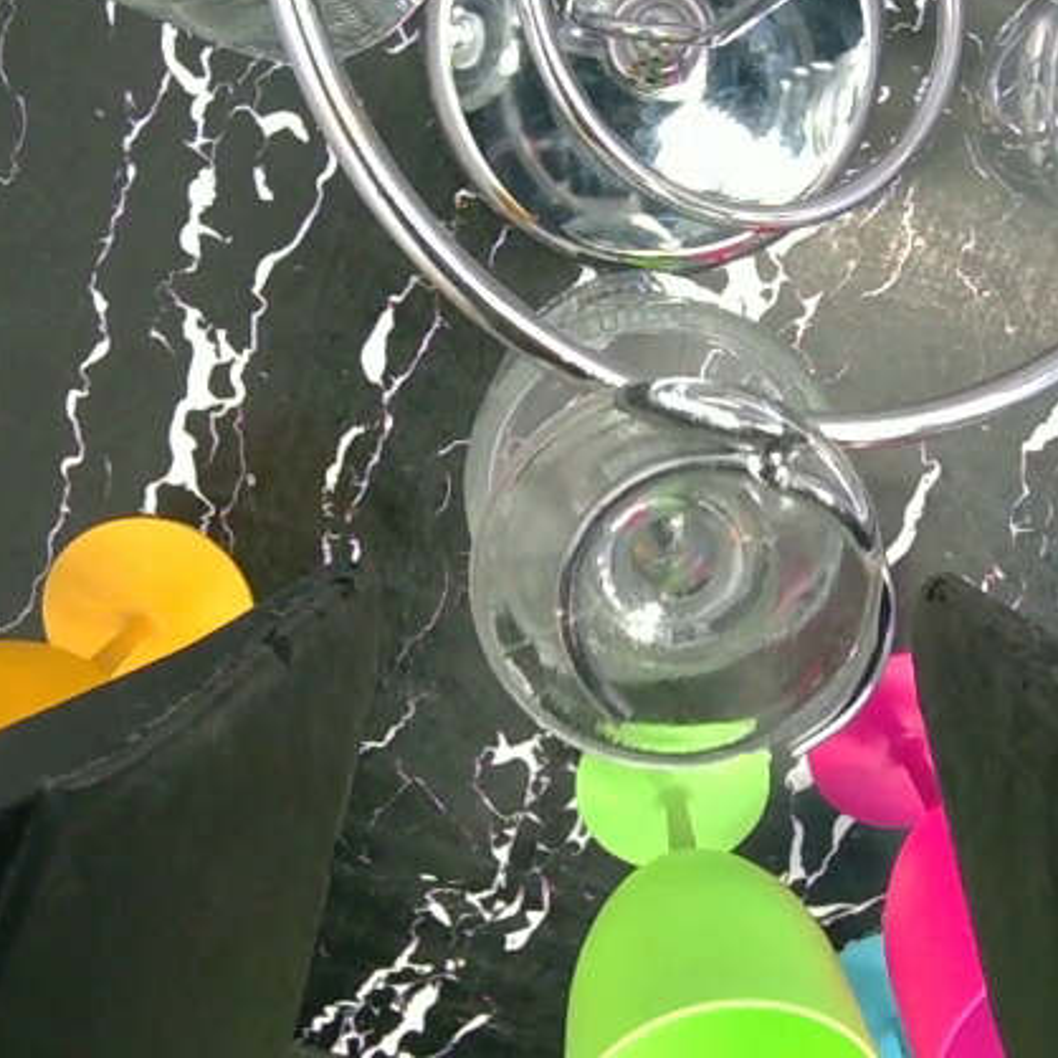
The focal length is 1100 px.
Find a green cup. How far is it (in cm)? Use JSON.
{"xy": [712, 980], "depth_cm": 26.0}
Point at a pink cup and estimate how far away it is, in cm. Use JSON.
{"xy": [935, 970], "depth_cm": 27.4}
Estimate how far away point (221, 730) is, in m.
0.096
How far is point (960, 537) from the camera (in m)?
0.405
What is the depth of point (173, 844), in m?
0.087
